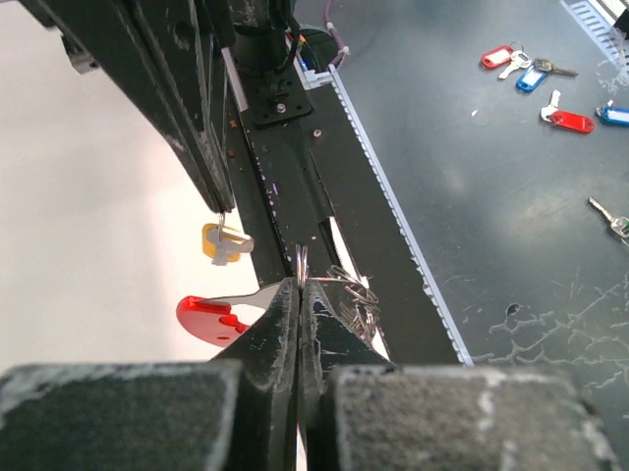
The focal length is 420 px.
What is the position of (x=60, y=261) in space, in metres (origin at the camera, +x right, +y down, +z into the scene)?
(-0.261, 0.027, 0.425)

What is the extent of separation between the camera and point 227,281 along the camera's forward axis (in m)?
0.416

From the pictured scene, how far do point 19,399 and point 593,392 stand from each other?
443mm

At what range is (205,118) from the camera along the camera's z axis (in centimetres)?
17.4

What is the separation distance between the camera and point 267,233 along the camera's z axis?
44.5 centimetres

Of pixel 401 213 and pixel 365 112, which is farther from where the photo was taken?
pixel 365 112

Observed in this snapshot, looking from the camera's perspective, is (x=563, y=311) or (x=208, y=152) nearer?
(x=208, y=152)

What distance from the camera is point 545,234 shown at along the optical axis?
432 mm

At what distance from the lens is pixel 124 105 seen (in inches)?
20.22

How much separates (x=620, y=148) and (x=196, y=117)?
0.499m

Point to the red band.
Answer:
[205, 318]

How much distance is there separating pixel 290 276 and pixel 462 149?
241 millimetres

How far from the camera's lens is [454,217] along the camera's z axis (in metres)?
0.440

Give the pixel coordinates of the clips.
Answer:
(362,299)

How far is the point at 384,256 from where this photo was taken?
16.56 inches

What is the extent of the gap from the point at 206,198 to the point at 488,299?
0.309m

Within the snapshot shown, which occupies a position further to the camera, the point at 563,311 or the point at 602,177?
the point at 602,177

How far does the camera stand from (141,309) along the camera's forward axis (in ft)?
1.324

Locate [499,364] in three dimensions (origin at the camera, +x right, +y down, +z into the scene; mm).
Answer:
(164, 115, 376)
